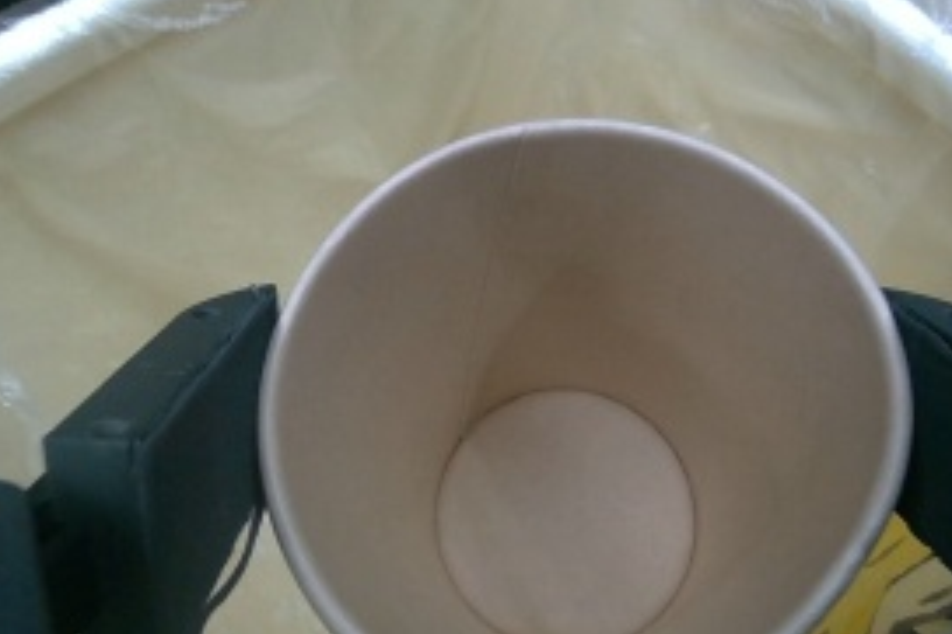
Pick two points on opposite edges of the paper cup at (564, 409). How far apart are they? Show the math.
Physical span ≈ 6.9 cm
Endpoints: (264, 409), (908, 409)
Span in the image = 908 - 264 = 644 px
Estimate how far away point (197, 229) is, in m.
0.174
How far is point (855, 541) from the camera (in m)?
0.073
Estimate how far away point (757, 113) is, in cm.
15.6
